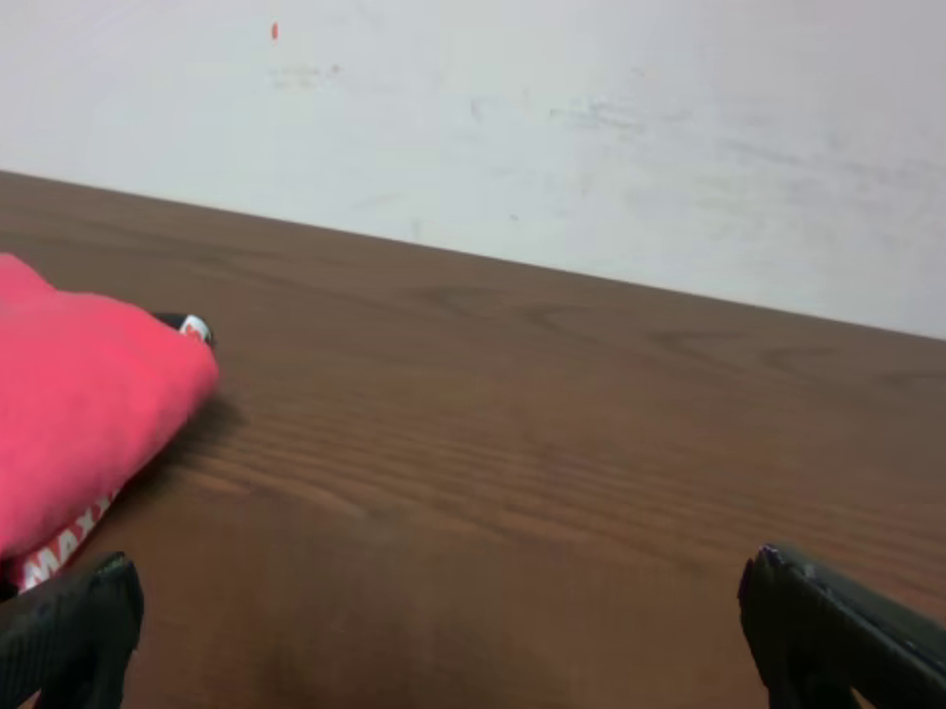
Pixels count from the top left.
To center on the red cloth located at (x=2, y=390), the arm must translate left.
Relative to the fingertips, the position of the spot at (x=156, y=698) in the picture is lower.
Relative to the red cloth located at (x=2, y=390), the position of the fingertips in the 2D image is lower.
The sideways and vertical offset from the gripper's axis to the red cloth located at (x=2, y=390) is 173mm to the left and 50mm down.
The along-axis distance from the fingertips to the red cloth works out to 147mm.
